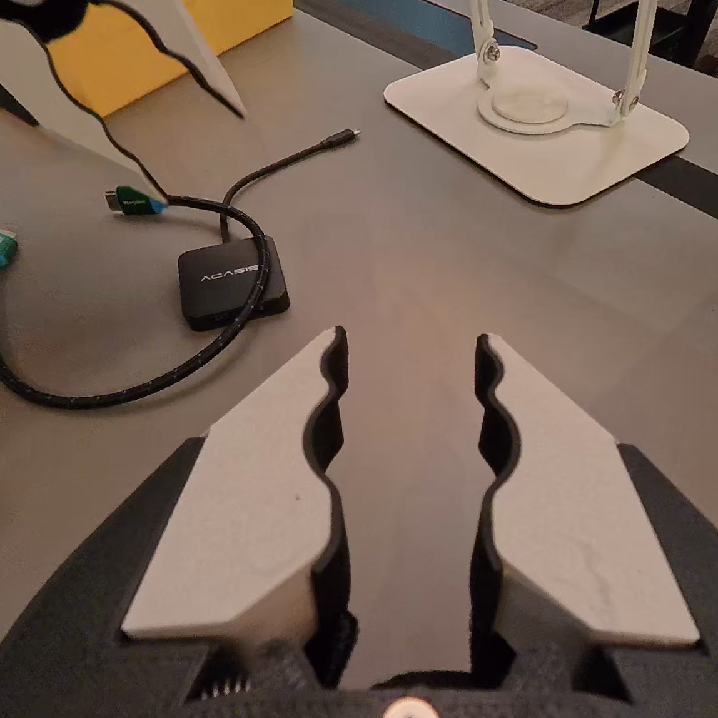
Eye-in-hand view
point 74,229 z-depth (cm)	38.4
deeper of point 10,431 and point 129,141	point 129,141
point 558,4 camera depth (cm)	232.7
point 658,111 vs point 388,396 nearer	point 388,396
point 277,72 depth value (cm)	51.5
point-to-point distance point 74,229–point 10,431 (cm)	16.6
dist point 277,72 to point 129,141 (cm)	15.9
